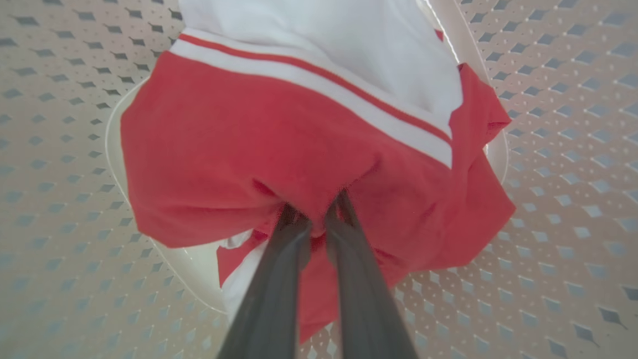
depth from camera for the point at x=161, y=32 5.8 inches
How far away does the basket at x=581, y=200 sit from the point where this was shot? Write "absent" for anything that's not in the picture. 5.4 inches
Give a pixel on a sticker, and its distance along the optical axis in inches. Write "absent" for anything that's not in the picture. absent
